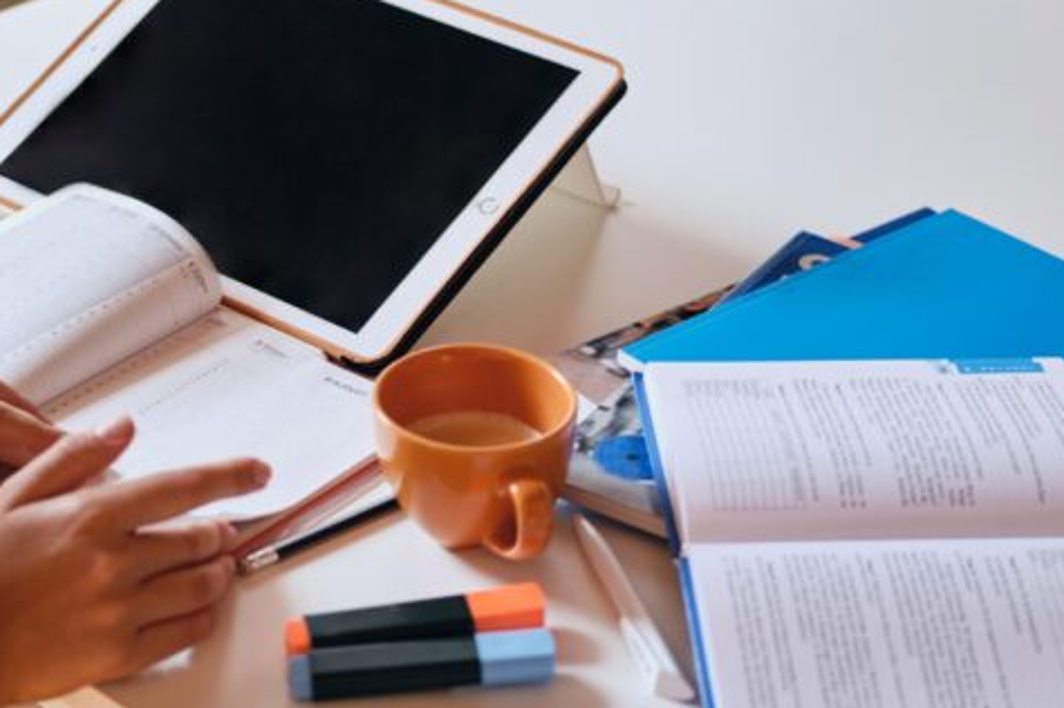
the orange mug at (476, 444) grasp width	8.1cm
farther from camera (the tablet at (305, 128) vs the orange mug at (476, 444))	The tablet
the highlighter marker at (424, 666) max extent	10.1cm
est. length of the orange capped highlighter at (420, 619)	10.2cm
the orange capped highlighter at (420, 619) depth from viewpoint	105.1cm
